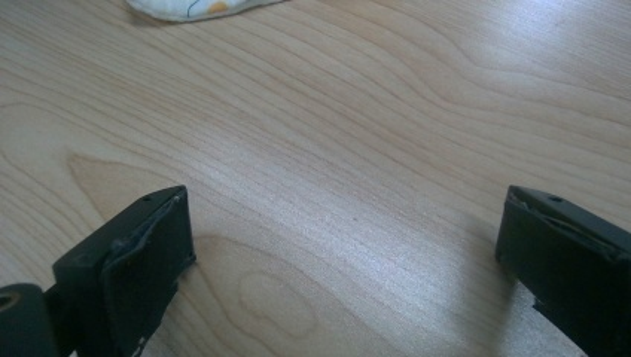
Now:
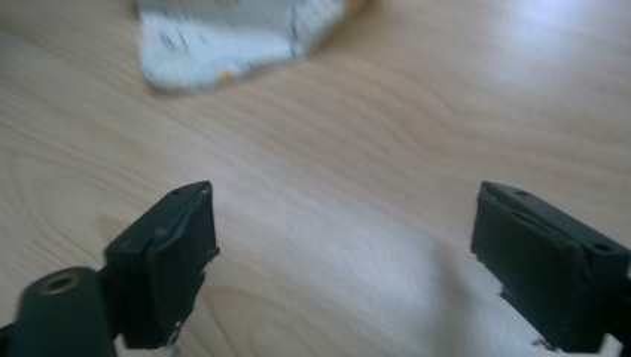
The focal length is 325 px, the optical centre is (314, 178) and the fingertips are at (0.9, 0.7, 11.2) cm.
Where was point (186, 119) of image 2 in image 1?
[171, 50]
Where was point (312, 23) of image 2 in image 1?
out of view
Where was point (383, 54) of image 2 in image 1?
out of view
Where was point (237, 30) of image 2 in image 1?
out of view
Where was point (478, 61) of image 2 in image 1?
[498, 9]
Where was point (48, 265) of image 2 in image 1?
[8, 207]
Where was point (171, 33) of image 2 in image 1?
out of view
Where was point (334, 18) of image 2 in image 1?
out of view
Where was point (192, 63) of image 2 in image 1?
out of view
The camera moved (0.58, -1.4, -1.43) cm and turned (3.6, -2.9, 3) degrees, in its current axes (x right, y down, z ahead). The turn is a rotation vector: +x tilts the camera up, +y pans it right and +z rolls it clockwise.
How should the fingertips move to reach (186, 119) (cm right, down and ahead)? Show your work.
In image 1: (171, 50)
Lens distortion: small
Corrected for the turn = (171, 50) rotated by (-3.6, 2.9, -3) degrees = (187, 82)
Disparity in y = 82 - 119 = -37 px
Pixels from centre = 82 - 178 = -96 px
Depth = (focal length * move down - pixels from centre * move ahead) / disparity = (325 * (-1.4) - (-96) * (-1.43)) / (-37) = (-455 - 137.28) / (-37) = -592.28 / (-37) = 16.0 cm
Right of the camera = (x - centre x) * depth / focal length = (186 - 314) * 16.0 / 325 = -6.3 cm
Down from the camera = (y - centre y) * depth / focal length = (119 - 178) * 16.0 / 325 = -2.9 cm
From the fingertips = (right, down, depth) - fingertips = (-6.3, -2.9, 16.0) - (0.9, 0.7, 11.2) = (-7.2, -3.6, 4.8) cm
If I closed now, would that point be between the fingertips? no
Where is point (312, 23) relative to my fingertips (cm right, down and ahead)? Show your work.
In image 1: out of view, so can't triangulate
Depth by eye ~ 17.4 cm
Right of the camera = (x - centre x) * depth / focal length = (312 - 314) * 17.4 / 325 = -0.1 cm
Down from the camera = (y - centre y) * depth / focal length = (23 - 178) * 17.4 / 325 = -8.3 cm
From the fingertips = (right, down, depth) - fingertips = (-0.1, -8.3, 17.4) - (0.9, 0.7, 11.2) = (-1.0, -9.0, 6.2) cm
If I closed now, would that point be between the fingertips? no
